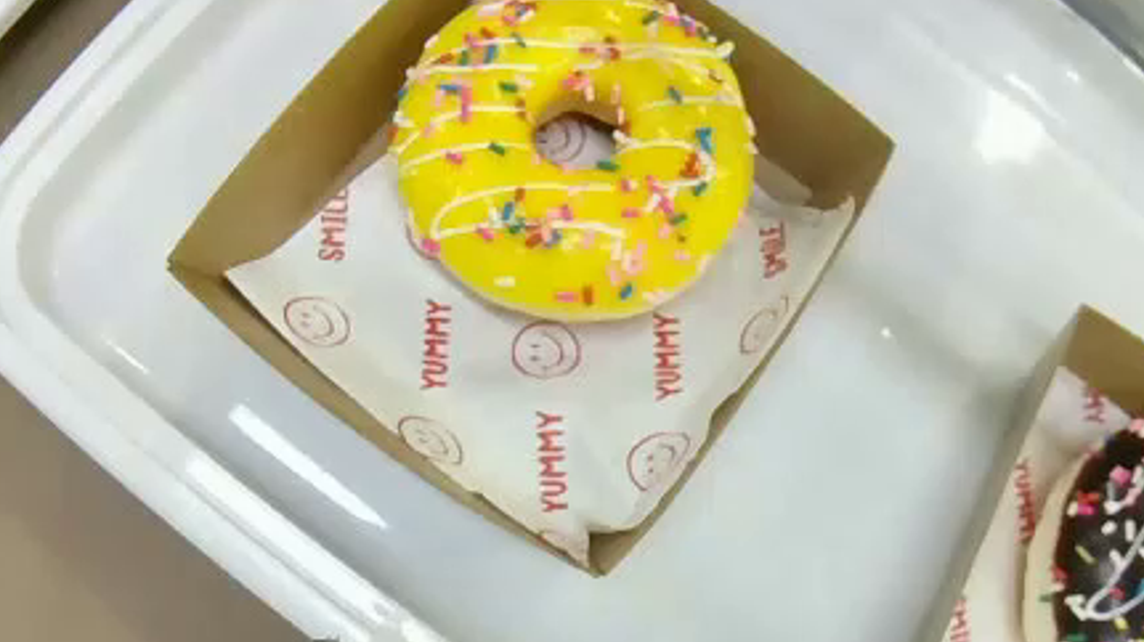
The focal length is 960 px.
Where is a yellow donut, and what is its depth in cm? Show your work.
Pixel: (601, 242)
Edges: (391, 149), (752, 149)
Span in the image = 752 - 391 = 361 px
True span ~ 9.1 cm
Depth = focal length * true span / span in the image = 960 * 9.1 / 361 = 24.2 cm
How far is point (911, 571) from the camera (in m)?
0.251
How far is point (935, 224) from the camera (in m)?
0.272
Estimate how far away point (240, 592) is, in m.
0.240
